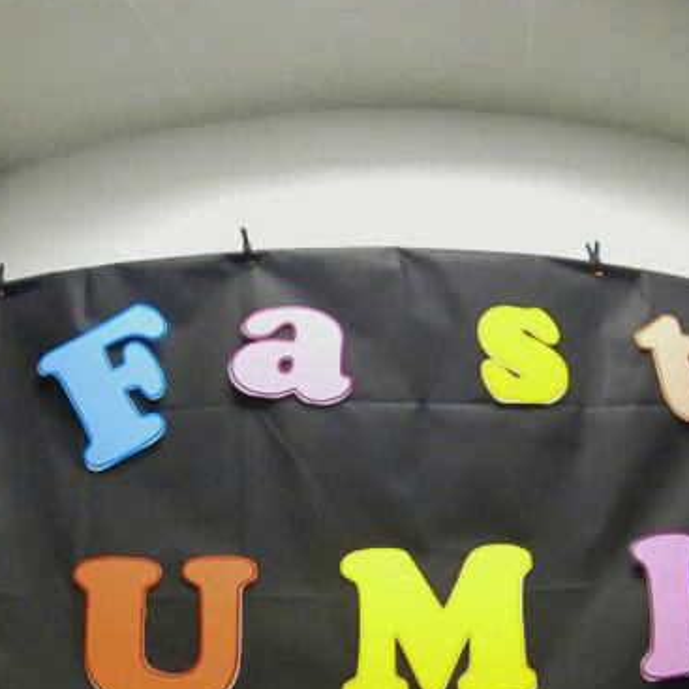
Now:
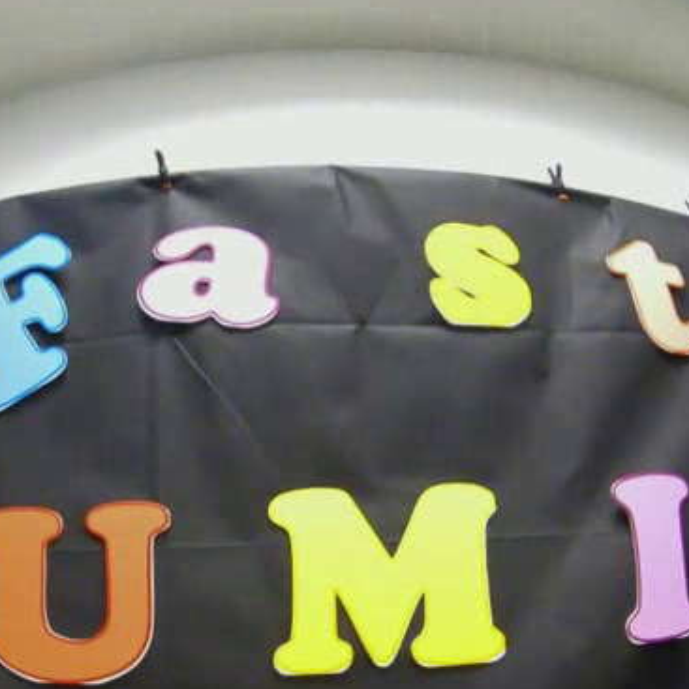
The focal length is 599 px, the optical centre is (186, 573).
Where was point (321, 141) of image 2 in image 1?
[383, 217]
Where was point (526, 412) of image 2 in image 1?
[560, 480]
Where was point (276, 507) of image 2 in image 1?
[347, 564]
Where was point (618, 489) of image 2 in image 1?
[637, 547]
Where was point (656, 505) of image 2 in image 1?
[669, 562]
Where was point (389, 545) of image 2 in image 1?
[441, 596]
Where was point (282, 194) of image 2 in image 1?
[353, 276]
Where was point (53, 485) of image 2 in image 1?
[151, 537]
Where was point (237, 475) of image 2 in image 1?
[314, 535]
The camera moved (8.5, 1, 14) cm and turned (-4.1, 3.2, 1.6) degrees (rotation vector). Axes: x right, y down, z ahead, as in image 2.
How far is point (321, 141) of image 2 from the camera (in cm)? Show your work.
In image 1: (383, 217)
Lens distortion: too large to triangulate
Estimated depth: about 96.0 cm
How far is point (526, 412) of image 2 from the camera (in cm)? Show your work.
In image 1: (560, 480)
Lens distortion: too large to triangulate
Estimated depth: about 78.6 cm
